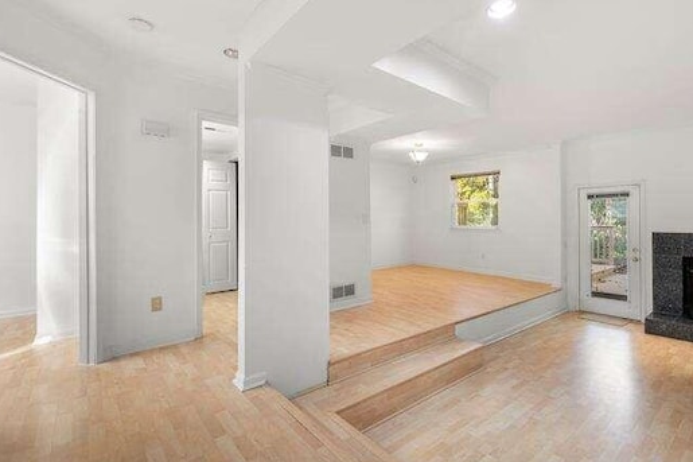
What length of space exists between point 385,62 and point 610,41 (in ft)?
5.41

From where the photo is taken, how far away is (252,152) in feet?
7.91

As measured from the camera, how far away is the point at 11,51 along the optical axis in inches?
88.8

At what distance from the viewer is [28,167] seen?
4.48 metres

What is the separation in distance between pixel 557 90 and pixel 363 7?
105 inches

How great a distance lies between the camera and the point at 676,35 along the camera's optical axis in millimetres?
2178

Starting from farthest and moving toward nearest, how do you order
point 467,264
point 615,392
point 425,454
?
point 467,264
point 615,392
point 425,454

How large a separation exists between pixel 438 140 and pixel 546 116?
1.78 meters

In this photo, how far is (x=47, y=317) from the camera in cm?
359

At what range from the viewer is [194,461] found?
178 centimetres

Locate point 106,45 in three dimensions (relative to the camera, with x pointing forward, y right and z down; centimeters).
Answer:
(280, -187, -147)

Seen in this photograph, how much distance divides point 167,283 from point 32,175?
110 inches

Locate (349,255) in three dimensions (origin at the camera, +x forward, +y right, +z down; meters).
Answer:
(4.72, 0.06, 0.33)

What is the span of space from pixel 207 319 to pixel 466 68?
388 cm

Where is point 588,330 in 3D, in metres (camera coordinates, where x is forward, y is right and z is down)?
(4.43, 3.32, 1.36)

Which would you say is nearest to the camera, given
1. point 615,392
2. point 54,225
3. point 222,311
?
point 615,392

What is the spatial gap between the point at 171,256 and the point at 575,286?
5810mm

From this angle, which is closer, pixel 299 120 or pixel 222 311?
pixel 299 120

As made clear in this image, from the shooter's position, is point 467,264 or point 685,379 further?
point 467,264

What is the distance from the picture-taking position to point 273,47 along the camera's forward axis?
2161 millimetres

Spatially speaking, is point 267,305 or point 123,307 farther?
point 123,307

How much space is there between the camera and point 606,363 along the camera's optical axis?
3430 mm

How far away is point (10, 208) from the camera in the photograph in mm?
4406
